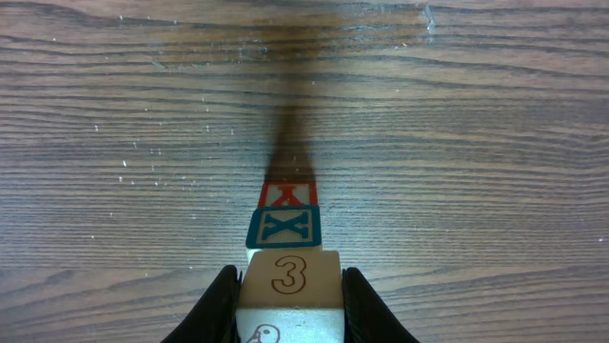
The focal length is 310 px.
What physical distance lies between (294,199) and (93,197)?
0.401 ft

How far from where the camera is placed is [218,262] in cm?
20.3

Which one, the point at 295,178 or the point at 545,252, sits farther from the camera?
the point at 545,252

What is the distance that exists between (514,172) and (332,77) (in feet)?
0.378

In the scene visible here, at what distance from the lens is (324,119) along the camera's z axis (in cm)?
15.8

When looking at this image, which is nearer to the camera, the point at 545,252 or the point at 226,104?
the point at 226,104

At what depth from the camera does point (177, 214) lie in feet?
0.612

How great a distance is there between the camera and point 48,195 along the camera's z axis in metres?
0.182

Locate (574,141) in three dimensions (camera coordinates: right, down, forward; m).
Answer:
(0.144, -0.015, 0.161)

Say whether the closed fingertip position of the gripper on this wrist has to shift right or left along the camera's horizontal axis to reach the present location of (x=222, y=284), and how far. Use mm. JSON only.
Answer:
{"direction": "left", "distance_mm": 20}

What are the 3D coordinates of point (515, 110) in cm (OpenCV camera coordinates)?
(10.8, -3.0, 15.4)

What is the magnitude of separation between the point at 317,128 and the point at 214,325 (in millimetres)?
115

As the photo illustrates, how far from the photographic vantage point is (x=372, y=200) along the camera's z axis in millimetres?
180

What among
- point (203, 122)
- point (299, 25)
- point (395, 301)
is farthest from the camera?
point (395, 301)

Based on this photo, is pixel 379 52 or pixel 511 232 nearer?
pixel 379 52

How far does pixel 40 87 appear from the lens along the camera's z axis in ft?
0.502

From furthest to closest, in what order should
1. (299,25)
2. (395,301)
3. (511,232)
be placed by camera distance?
(395,301) > (511,232) > (299,25)

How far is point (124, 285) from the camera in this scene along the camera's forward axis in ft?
0.704

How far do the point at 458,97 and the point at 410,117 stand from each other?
0.080 feet

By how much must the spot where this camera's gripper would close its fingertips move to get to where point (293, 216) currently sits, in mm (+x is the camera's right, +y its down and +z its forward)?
(-3, -14, 43)

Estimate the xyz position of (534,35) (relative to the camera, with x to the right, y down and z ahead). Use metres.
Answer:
(0.106, -0.061, 0.139)

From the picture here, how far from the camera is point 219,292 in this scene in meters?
0.074

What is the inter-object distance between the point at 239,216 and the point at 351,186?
0.069 metres

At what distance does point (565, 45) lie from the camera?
5.52 inches

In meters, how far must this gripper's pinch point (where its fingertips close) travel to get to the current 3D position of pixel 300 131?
0.086

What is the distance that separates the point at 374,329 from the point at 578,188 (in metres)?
0.180

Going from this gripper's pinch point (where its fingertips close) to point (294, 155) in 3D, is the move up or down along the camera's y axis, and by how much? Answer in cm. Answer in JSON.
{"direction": "up", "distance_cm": 4.3}
